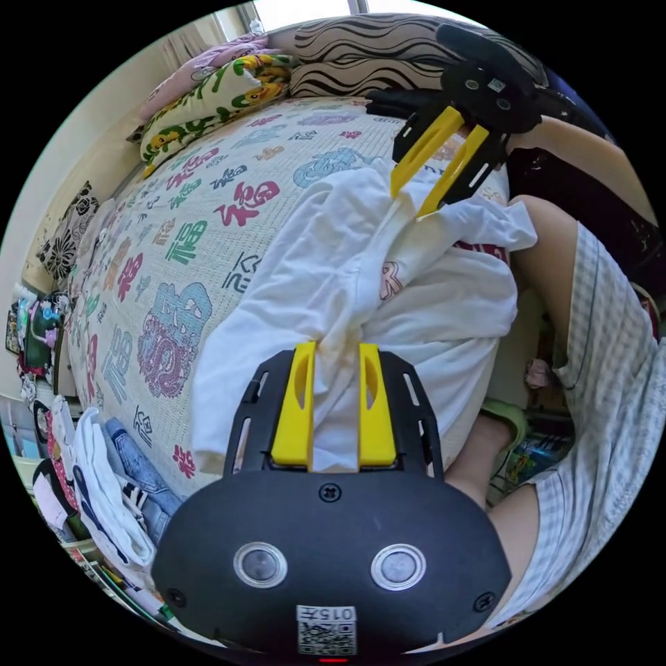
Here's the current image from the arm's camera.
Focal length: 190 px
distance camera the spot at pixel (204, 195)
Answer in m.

~0.29 m.

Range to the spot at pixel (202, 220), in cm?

~28 cm.

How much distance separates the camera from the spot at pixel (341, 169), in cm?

~25 cm.

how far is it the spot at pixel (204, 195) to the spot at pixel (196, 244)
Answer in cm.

~15 cm.

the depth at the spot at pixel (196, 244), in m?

~0.26 m.

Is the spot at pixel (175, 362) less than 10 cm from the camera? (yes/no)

No.

